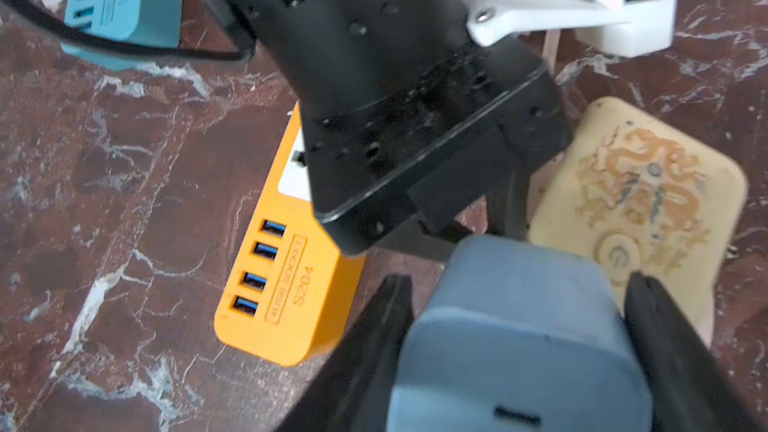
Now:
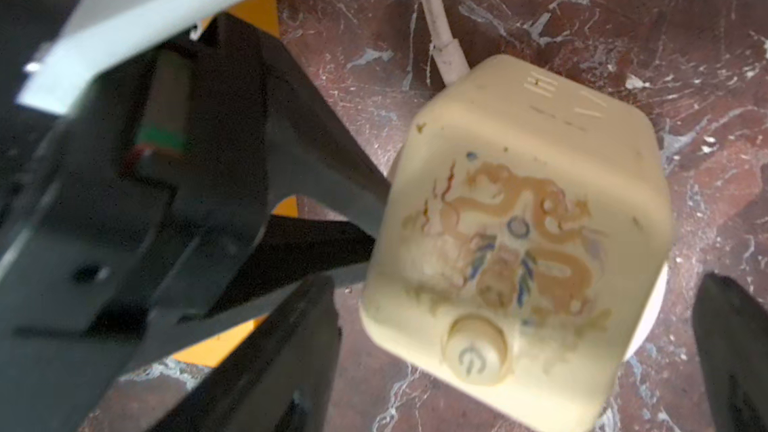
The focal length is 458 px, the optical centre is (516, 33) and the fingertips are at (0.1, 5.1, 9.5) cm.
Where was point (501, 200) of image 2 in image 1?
[645, 151]
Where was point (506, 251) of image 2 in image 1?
[646, 184]
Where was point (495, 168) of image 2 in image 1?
[644, 131]
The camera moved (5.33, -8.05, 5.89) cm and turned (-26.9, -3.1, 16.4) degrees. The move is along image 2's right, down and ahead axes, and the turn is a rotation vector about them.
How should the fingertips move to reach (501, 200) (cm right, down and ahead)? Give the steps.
Same point in image 1: (645, 151)
Lens distortion: small
Corrected for the turn = (645, 151) rotated by (26.9, 3.1, -16.4) degrees = (671, -112)
Disparity in y = -112 − 200 = -312 px
Pixels from centre = -112 − 33 = -145 px
Depth = (focal length × move down − pixels from centre × move ahead) / disparity = (458 × (-8.05) − (-145) × 5.89) / (-312) = (-3686.9 − (-854.05)) / (-312) = -2832.85 / (-312) = 9.1 cm
Right of the camera ≈ -0.3 cm
Down from the camera ≈ 3.1 cm
Offset = (right, down, depth) − fingertips = (-0.3, 3.1, 9.1) − (0.1, 5.1, 9.5) = (-0.4, -2.0, -0.4) cm
Between the fingers? no
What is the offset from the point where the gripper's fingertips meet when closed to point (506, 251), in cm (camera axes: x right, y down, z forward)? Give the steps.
Same point in image 1: (646, 184)
Lens distortion: small
Corrected for the turn = (646, 184) rotated by (26.9, 3.1, -16.4) degrees = (677, -79)
Disparity in y = -79 − 251 = -330 px
Pixels from centre = -79 − 33 = -112 px
Depth = (focal length × move down − pixels from centre × move ahead) / disparity = (458 × (-8.05) − (-112) × 5.89) / (-330) = (-3686.9 − (-659.68)) / (-330) = -3027.22 / (-330) = 9.2 cm
Right of the camera ≈ -0.2 cm
Down from the camera ≈ 4.1 cm
Offset = (right, down, depth) − fingertips = (-0.2, 4.1, 9.2) − (0.1, 5.1, 9.5) = (-0.3, -1.0, -0.3) cm
Between the fingers? maybe
